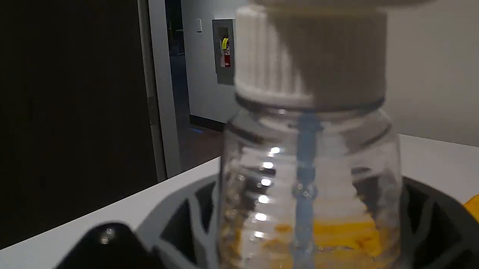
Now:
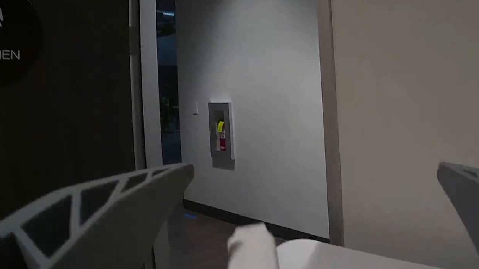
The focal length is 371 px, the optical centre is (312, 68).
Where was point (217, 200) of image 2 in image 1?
[222, 114]
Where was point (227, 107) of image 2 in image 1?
[231, 23]
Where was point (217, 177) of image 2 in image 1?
[222, 93]
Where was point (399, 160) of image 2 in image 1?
[412, 42]
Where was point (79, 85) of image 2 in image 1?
out of view
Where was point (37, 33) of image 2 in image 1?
out of view
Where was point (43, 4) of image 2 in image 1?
out of view
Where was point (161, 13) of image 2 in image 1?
out of view
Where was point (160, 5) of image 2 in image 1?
out of view
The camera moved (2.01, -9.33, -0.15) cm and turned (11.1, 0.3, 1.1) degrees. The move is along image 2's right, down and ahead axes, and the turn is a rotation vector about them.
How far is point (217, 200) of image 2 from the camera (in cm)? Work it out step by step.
Same point in image 1: (222, 114)
Lens distortion: small
Without the rotation = (222, 114) rotated by (-11.1, -0.3, -1.1) degrees = (217, 192)
Parallax in y = 192 − 200 = -8 px, too small to triangulate
Depth by eye ≈ 361.6 cm
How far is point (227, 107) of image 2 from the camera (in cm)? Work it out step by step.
Same point in image 1: (231, 23)
Lens distortion: small
Without the rotation = (231, 23) rotated by (-11.1, -0.3, -1.1) degrees = (229, 97)
Parallax in y = 97 − 107 = -10 px
Pixels from centre = 97 − 68 = 29 px
Depth = (focal length × move down − pixels from centre × move ahead) ÷ parallax = (371 × (-9.33) − 29 × (-0.15)) ÷ (-10) = (-3461.43 − (-4.35)) ÷ (-10) = -3457.08 ÷ (-10) = 345.7 cm
